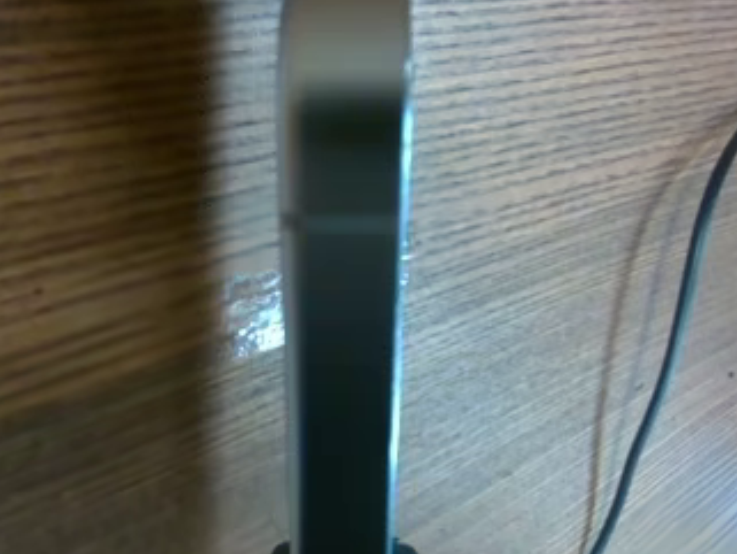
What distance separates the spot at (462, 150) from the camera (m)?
0.16 metres from the camera.
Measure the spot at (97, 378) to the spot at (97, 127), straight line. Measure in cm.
It comes to 4 centimetres.
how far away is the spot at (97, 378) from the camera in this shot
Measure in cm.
The camera is 12 centimetres from the spot at (97, 378).
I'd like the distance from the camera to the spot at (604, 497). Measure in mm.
The spot at (604, 497) sits about 282 millimetres away.
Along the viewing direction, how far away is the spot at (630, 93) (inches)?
The camera is 7 inches from the spot at (630, 93).
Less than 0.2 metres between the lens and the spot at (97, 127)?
yes
